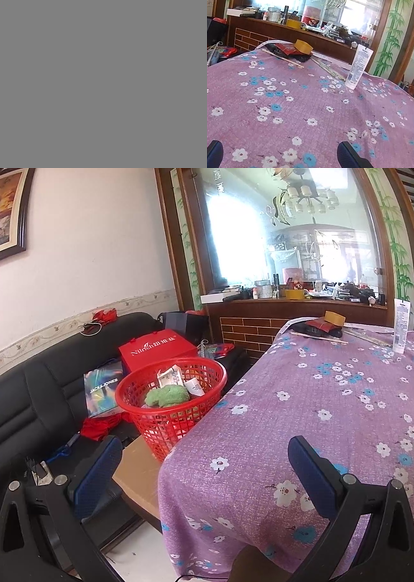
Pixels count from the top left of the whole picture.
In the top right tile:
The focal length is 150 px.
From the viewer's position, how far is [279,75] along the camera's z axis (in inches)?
17.76

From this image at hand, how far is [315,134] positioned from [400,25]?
43.08 inches

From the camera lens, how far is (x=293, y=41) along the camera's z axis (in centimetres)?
101.9

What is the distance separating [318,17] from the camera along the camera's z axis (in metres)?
1.109

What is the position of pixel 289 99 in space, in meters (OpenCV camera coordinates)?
(-0.050, 0.036, 0.352)

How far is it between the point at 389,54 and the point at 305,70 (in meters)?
0.811

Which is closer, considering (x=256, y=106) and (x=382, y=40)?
(x=256, y=106)

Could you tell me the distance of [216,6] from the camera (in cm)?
116.9

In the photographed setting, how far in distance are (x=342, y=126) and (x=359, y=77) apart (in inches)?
9.97

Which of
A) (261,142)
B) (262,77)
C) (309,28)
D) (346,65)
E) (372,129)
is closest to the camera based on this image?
(261,142)

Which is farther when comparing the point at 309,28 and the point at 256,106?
the point at 309,28

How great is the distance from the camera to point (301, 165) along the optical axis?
0.202 m

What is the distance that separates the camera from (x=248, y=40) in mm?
1145

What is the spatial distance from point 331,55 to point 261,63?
59.5cm

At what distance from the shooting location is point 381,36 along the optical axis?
2.958 ft

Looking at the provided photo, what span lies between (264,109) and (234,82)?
122 mm

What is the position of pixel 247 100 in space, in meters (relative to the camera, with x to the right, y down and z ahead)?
(-0.132, 0.033, 0.298)

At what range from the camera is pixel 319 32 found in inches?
39.92

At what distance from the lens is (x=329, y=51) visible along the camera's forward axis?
0.982 m

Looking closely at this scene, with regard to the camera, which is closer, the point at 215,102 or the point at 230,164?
the point at 230,164

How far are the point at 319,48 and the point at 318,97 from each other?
0.649m

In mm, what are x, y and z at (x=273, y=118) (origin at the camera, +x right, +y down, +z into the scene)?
(-70, 66, 275)

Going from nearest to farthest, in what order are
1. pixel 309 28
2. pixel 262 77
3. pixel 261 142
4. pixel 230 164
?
pixel 230 164
pixel 261 142
pixel 262 77
pixel 309 28
